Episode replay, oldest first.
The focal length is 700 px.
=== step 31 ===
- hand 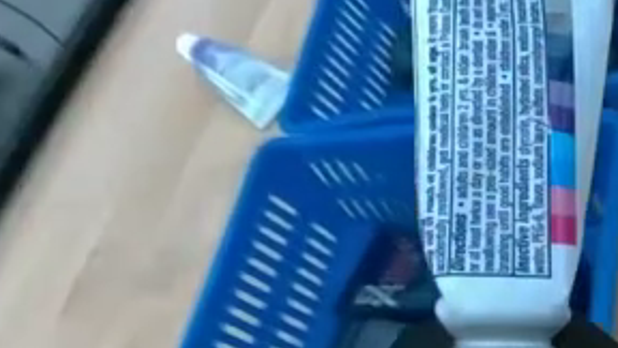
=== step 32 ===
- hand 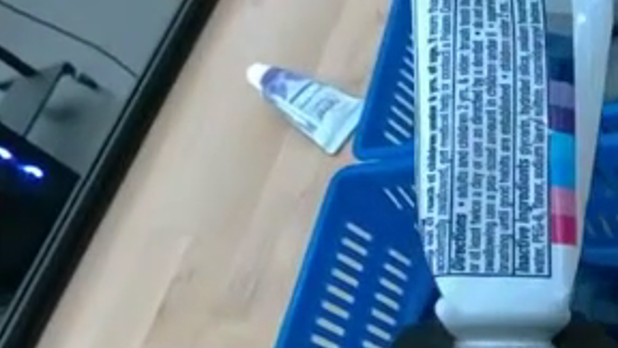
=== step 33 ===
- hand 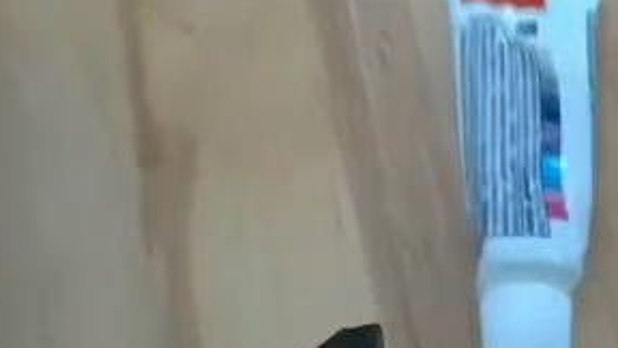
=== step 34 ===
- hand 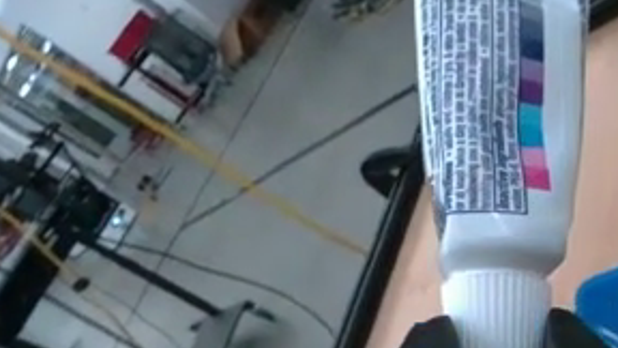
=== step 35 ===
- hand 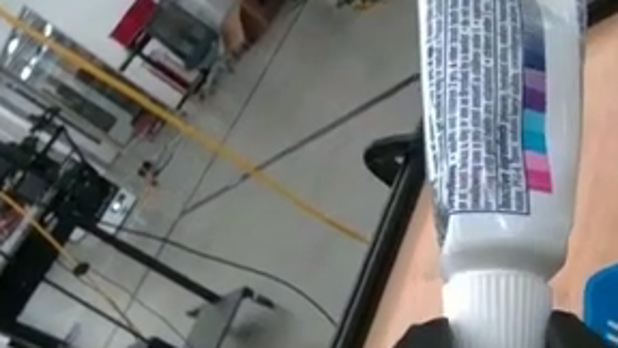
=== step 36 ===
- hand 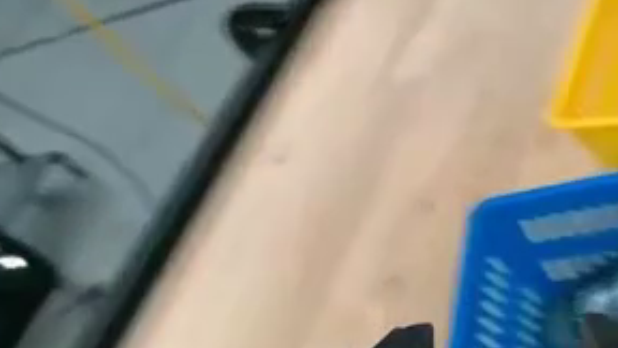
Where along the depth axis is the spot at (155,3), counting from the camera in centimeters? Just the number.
400.6
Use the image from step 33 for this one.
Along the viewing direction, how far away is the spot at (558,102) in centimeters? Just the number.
14.3
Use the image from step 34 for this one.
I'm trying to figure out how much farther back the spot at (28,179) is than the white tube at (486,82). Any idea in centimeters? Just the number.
299.0
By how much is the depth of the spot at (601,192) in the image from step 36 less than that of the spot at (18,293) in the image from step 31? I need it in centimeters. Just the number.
19.9
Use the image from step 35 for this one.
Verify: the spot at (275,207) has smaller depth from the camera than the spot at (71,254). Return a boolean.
False
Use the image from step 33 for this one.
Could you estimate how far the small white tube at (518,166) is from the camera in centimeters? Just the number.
13.5
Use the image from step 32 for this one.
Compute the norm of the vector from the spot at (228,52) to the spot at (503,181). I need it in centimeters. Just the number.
46.9
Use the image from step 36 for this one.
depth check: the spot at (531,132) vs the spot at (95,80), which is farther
spot at (95,80)
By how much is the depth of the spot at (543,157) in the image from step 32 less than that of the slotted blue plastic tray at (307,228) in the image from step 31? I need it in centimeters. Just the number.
21.1
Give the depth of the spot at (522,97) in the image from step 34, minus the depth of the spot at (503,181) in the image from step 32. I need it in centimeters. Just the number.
2.1
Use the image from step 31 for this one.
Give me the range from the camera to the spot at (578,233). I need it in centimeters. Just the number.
8.8
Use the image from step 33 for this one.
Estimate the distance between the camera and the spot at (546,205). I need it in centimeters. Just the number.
12.7
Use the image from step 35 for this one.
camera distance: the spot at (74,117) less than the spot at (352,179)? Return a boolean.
False
